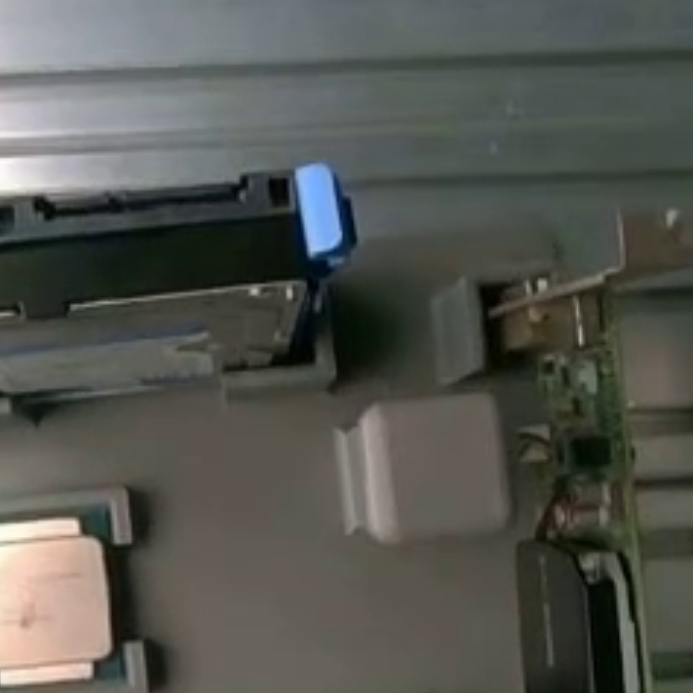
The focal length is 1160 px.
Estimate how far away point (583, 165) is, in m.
0.381
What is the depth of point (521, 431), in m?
0.338
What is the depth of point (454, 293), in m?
0.346
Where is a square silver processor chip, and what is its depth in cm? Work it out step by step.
Pixel: (33, 595)
Endpoints: (32, 543), (45, 682)
Apparent span = sqrt((45 - 32)**2 + (682 - 543)**2) = 140 px
True span ~ 4.3 cm
Distance = focal length * true span / apparent span = 1160 * 4.3 / 140 = 35.6 cm
